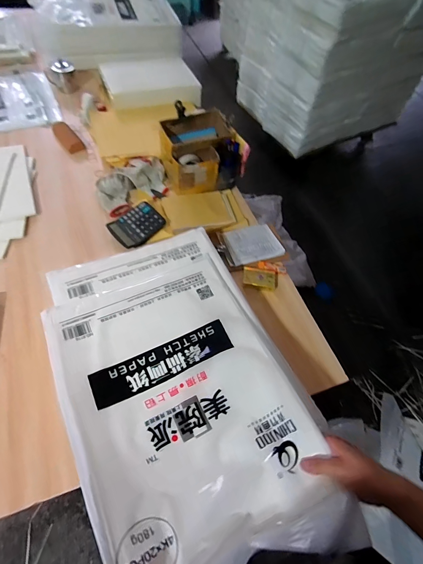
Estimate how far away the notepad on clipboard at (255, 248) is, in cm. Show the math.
Opposite edges: (218, 253), (278, 238)
Real size ≈ 18.2 cm
Size in the image = √((278 − 218)² + (253 − 238)²) = 62 px
Focal length ≈ 310 px
Depth = focal length × real size ÷ size in the image = 310 × 18.2 ÷ 62 = 91.0 cm
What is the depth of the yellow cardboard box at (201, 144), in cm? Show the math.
Opposite edges: (199, 113), (199, 193)
Real size ≈ 26.4 cm
Size in the image = 193 − 113 = 80 px
Depth = focal length × real size ÷ size in the image = 310 × 26.4 ÷ 80 = 102.3 cm
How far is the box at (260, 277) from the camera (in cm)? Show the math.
Opposite edges: (243, 275), (277, 281)
Real size ≈ 9.6 cm
Size in the image = √((277 − 243)² + (281 − 275)²) = 35 px
Depth = focal length × real size ÷ size in the image = 310 × 9.6 ÷ 35 = 85.0 cm
